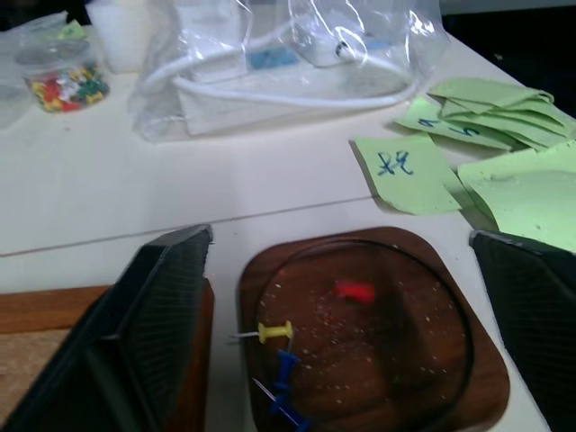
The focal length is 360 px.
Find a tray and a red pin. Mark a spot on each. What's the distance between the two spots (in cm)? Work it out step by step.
Tray: at (424, 396), depth ≈ 12.2 cm
Red pin: at (355, 289), depth ≈ 15.3 cm
Gap across the image ≈ 3.6 cm
Depth gap = 15.3 - 12.2 = 3.1 cm
Straight-line distance = √(gap across the image² + depth gap²) = √(3.6² + 3.1²) = 4.8 cm
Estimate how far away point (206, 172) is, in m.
0.24
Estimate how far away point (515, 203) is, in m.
0.19
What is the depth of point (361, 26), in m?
0.24
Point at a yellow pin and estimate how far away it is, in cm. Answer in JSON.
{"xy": [274, 333], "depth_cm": 13.9}
